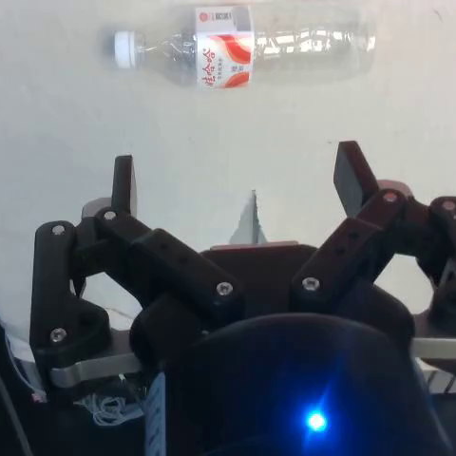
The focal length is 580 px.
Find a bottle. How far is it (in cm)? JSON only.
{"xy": [235, 45], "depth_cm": 49.2}
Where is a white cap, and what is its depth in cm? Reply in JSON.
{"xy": [124, 38], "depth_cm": 51.3}
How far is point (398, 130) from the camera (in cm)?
62.6
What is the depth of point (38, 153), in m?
0.654
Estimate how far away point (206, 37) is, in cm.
49.1
